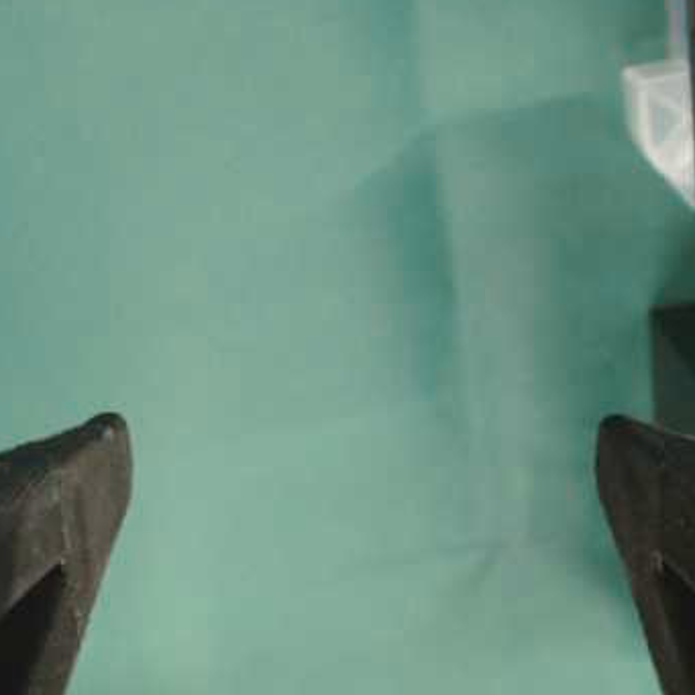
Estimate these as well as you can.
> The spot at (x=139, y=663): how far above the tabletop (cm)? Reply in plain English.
It's 0.0 centimeters up.
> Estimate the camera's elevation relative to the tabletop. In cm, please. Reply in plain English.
It's 35.4 centimeters up.
